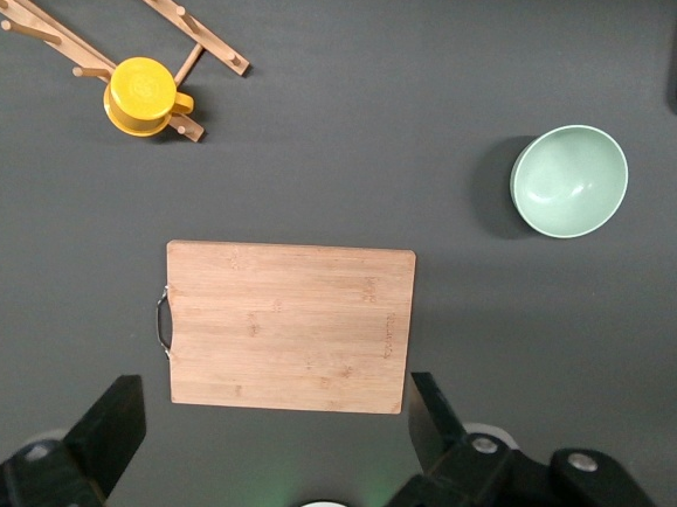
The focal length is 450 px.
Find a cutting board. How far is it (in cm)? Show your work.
Pixel: (283, 326)
Edges: (172, 322), (407, 332)
Apparent size = sqrt((407 - 172)^2 + (332 - 322)^2) = 235 px
True size ≈ 32.2 cm
Distance from the camera = focal length * true size / apparent size = 450 * 32.2 / 235 = 61.7 cm
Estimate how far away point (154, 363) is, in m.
0.65
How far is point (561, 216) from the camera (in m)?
0.57
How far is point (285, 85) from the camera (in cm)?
56.7
